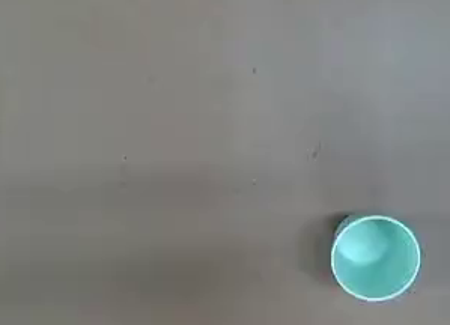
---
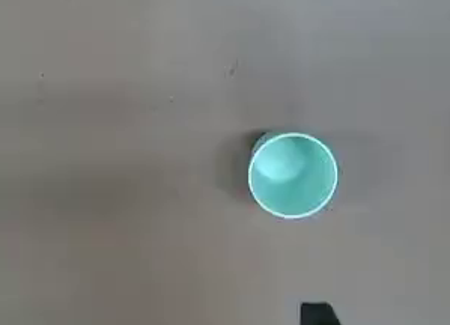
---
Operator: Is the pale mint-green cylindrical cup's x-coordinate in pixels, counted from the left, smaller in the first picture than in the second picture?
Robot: no
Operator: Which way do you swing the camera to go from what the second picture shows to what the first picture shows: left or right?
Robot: left
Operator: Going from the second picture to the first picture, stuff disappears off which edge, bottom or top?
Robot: bottom
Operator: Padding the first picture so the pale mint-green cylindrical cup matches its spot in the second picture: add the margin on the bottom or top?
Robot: bottom
